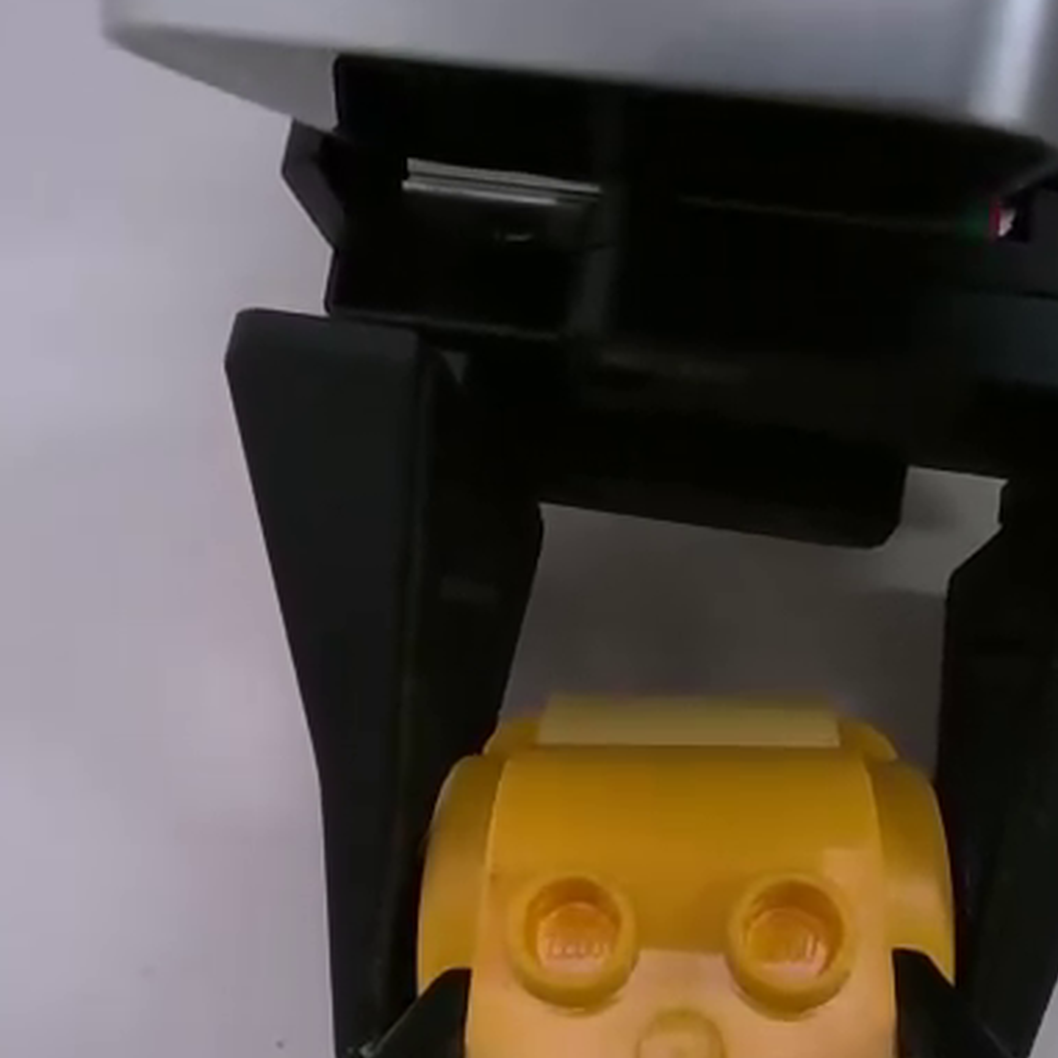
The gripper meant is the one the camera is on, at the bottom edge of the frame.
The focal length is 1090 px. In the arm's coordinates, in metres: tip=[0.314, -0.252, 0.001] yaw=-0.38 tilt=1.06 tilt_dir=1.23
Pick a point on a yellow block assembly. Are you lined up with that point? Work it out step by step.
Yellow block assembly: at (679, 1056)
Spot straight below the gripper: (680, 1026)
Gap right in the image: about 0.001 m
Gap up in the image: about -0.006 m
Image right, in the arm's axes = (cos(yaw), sin(yaw)) = (cos(-0.38), sin(-0.38)) = (0.929, -0.371)
Image up, in the arm's axes = (-sin(yaw), cos(yaw)) = (0.371, 0.929)
Move = gap right * image right + gap up * image up = 0.001 * (0.929, -0.371) + (-0.006) * (0.371, 0.929) = (-0.001, -0.006) m
New position = tip + move = (0.314, -0.252) + (-0.001, -0.006) = (0.313, -0.258) m
Length of the move = sqrt((-0.001)^2 + (-0.006)^2) = 0.006 m
Lined up (within 0.02 m)? 0.006 < 0.02, so yes
